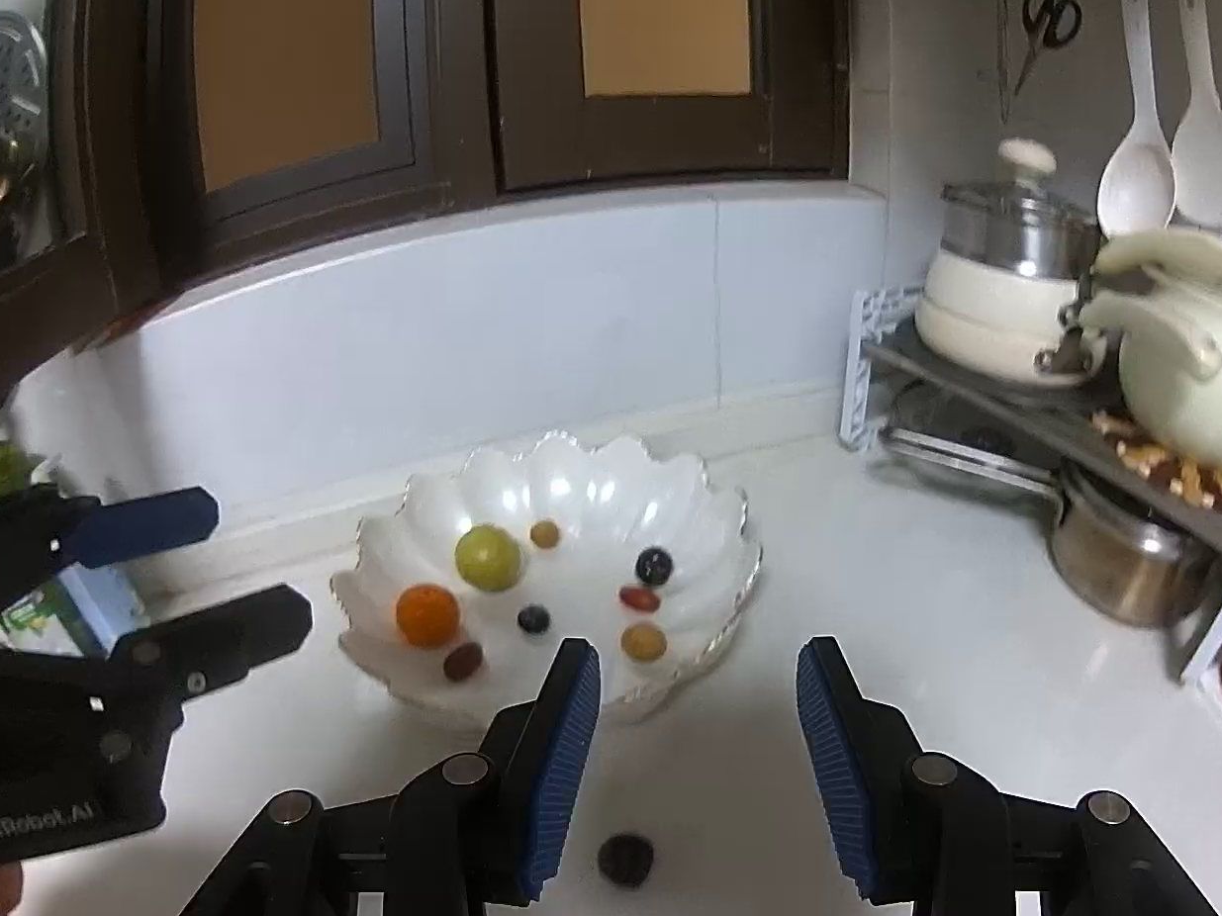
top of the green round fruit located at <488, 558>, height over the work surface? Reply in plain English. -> Measured up from the work surface, the highest point of the green round fruit located at <488, 558> is at 5.3 centimetres.
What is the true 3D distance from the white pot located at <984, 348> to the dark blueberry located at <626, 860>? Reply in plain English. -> The segment joining the white pot located at <984, 348> and the dark blueberry located at <626, 860> has a length of 41.5 centimetres.
